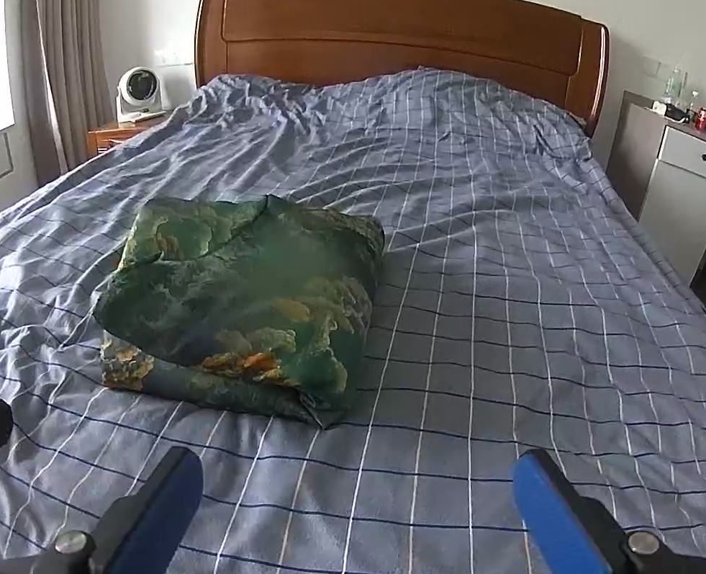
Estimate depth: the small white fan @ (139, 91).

About 214.5 centimeters.

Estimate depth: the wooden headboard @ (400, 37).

About 183.9 centimeters.

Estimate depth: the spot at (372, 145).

About 126.3 centimeters.

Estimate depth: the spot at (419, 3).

About 175.2 centimeters.

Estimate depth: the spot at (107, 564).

About 6.1 centimeters.

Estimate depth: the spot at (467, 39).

About 178.9 centimeters.

